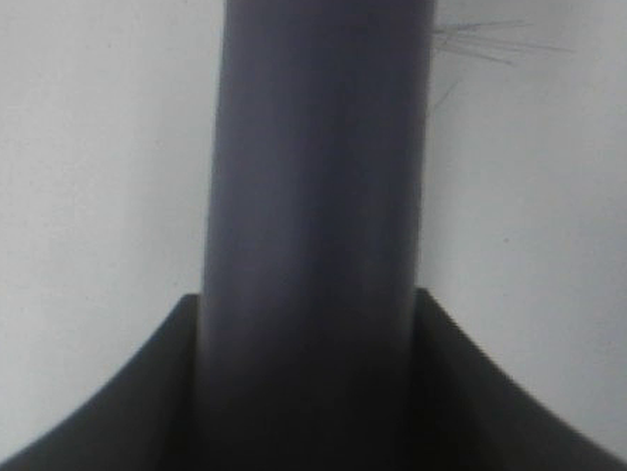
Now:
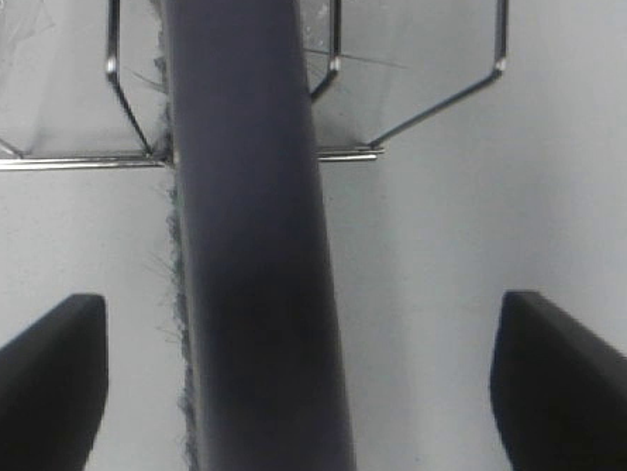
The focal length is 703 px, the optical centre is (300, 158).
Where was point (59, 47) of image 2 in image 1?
out of view
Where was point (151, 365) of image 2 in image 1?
hidden
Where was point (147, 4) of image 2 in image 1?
out of view
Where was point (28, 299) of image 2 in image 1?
out of view
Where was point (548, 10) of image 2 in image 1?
out of view
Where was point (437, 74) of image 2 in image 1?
out of view
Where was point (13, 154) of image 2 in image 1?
out of view
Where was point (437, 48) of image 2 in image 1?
out of view
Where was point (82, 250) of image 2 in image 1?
out of view
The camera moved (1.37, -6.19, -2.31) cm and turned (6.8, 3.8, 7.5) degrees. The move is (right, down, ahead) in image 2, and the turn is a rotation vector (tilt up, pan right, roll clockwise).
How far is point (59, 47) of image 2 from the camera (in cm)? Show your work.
Match in image 1: out of view, so can't triangulate
Depth: about 24.0 cm
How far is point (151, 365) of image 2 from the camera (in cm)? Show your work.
Match in image 1: hidden, so can't triangulate
Depth: about 23.7 cm
